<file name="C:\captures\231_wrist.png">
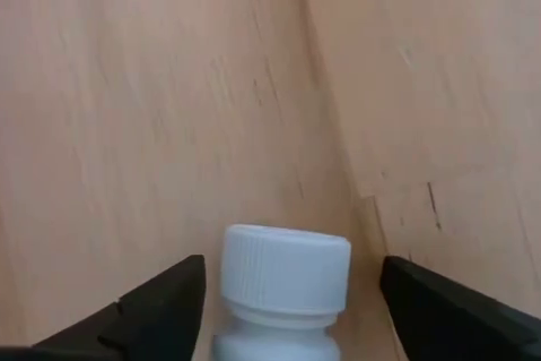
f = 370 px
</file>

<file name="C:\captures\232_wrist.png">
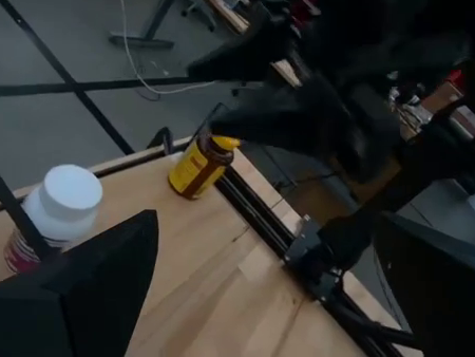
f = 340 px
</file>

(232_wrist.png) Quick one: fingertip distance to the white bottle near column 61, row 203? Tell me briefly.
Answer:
It's 25 cm.
